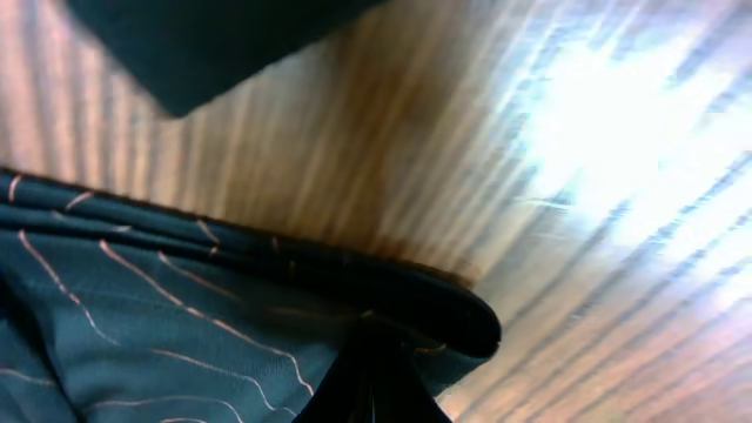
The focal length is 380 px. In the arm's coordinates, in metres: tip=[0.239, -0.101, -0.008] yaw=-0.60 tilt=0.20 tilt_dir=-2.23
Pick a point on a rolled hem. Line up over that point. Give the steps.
Rolled hem: at (424, 307)
Going straight down, the gripper lands at: (371, 341)
Gap right in the picture ≈ 0.012 m
Gap up in the picture ≈ 0.017 m
Picture right, in the arm's axes = (cos(yaw), sin(yaw)) = (cos(-0.60), sin(-0.60)) = (0.825, -0.565)
Picture up, in the arm's axes = (-sin(yaw), cos(yaw)) = (0.565, 0.825)
Move = gap right · picture right + gap up · picture up = 0.012 · (0.825, -0.565) + 0.017 · (0.565, 0.825) = (0.020, 0.007) m
Goal = tip + move = (0.239, -0.101) + (0.020, 0.007) = (0.259, -0.094) m
Length of the move = √(0.020² + 0.007²) = 0.021 m
Lined up before moving (within 0.02 m)? 0.021 ≥ 0.02, so no
